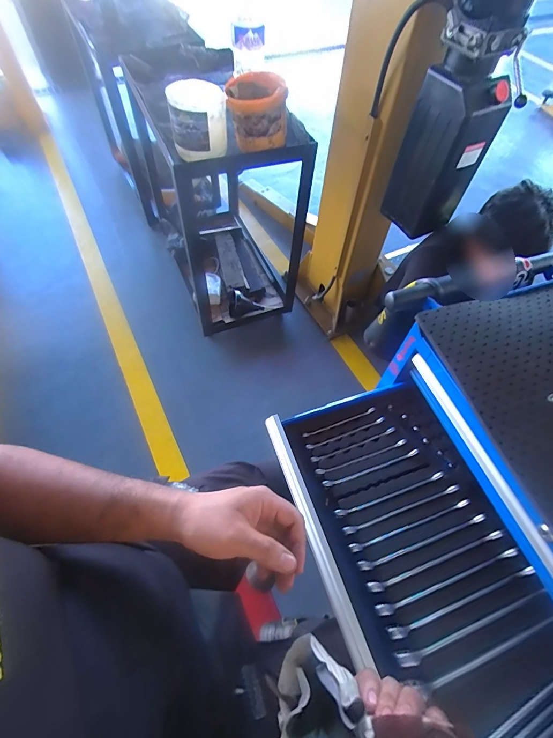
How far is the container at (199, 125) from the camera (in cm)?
107.4
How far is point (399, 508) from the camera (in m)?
0.573
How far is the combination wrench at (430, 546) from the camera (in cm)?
53.3
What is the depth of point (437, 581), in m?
0.516
